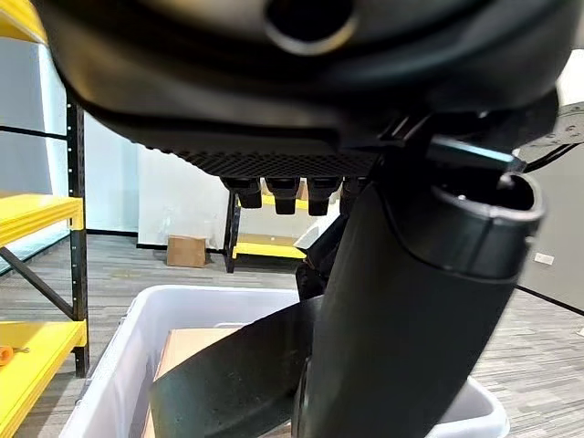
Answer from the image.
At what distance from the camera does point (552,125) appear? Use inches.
Point (552,125) is at a depth of 2.4 in.

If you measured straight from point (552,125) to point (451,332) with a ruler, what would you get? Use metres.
In the real scene, point (552,125) and point (451,332) are separated by 0.054 m, point to point.

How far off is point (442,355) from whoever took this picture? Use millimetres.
The range from the camera to point (442,355) is 74 mm.

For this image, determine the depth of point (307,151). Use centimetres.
The z-distance from the camera to point (307,151) is 6.6 cm.

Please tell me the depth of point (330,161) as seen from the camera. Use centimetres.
In camera coordinates, point (330,161) has a depth of 7.4 cm.

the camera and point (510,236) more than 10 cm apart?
no

